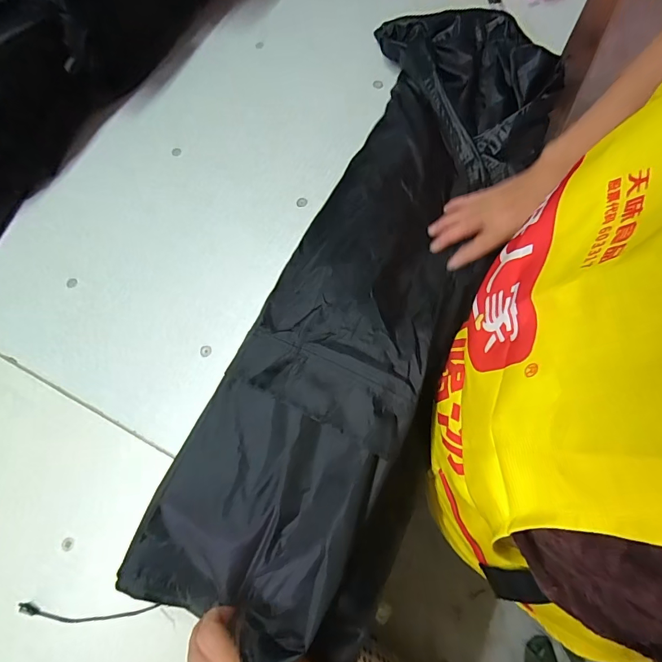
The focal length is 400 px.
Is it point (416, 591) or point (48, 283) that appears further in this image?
point (416, 591)

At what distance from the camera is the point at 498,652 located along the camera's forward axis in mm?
989

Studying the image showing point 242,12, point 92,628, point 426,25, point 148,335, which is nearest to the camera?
point 92,628

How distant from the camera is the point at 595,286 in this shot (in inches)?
7.15

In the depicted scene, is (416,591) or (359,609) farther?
(416,591)

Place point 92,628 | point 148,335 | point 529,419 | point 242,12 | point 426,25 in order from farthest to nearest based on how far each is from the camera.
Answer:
1. point 242,12
2. point 426,25
3. point 148,335
4. point 92,628
5. point 529,419

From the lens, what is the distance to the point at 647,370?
0.478 ft

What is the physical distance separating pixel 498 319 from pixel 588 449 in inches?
4.60

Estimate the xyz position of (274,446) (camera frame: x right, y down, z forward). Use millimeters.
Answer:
(-51, 107, 375)

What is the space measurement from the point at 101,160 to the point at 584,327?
68.3 cm

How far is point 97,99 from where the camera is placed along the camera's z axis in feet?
2.072

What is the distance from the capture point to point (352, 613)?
376mm

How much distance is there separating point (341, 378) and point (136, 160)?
0.487m

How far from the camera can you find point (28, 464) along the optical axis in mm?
486

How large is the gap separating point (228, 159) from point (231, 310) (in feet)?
0.808

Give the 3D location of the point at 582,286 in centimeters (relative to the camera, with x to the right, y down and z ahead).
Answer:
(12.7, -2.2, 19.0)

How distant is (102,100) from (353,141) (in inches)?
15.34

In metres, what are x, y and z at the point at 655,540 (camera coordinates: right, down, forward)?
(0.120, 0.077, 0.136)

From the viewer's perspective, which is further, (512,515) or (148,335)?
(148,335)

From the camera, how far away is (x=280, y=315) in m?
0.426

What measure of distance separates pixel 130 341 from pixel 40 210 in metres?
0.254

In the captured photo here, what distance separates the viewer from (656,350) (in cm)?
14.5

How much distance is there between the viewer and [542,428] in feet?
0.603
